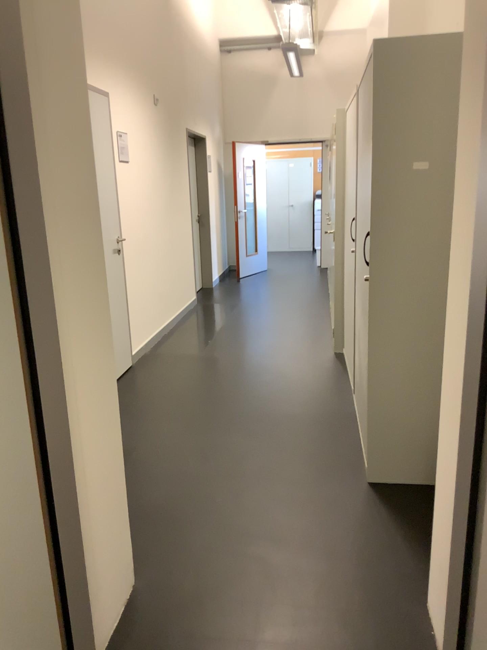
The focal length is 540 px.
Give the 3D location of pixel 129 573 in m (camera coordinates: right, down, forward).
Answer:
(-0.39, 0.89, 1.87)

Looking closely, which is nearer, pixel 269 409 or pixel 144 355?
pixel 269 409

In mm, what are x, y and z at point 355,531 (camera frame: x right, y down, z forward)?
(449, 848, 2148)

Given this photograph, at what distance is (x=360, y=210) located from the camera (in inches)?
91.3

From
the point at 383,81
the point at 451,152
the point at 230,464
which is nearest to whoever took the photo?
the point at 451,152

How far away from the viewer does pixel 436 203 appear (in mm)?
2162

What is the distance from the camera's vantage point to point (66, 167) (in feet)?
4.55

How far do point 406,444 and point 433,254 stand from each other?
0.88 meters

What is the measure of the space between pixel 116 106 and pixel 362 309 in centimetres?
270

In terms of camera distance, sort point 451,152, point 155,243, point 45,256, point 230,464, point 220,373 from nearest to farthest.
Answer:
point 45,256 < point 451,152 < point 230,464 < point 220,373 < point 155,243

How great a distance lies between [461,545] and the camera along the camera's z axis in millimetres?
1148

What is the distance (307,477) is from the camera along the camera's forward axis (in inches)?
101

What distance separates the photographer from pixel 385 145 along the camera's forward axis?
2.16 m

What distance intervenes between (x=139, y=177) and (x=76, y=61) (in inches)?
126

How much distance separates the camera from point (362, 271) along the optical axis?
2379mm

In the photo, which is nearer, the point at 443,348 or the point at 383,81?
the point at 443,348

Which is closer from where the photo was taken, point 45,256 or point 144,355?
point 45,256

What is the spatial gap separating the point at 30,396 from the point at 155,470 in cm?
167

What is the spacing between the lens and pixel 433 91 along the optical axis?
207 centimetres

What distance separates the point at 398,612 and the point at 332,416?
5.03ft

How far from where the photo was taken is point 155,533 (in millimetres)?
2170

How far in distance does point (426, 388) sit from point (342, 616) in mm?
1068

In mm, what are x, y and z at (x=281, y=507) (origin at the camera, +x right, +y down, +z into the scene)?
(168, 816, 2316)
